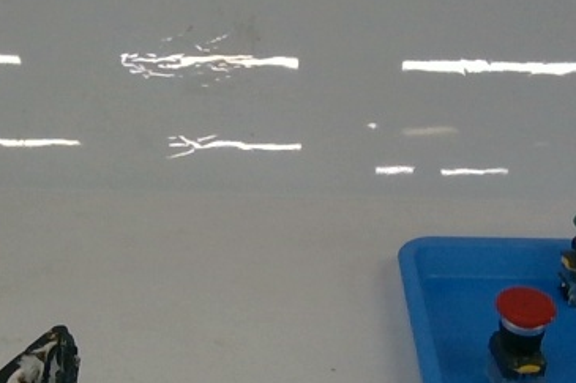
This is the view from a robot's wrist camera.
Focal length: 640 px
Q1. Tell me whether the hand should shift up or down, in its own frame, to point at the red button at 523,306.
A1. Shift down.

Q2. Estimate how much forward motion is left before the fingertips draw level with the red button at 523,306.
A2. 24.5 cm or so.

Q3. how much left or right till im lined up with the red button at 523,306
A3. Close to 14.4 cm to the right.

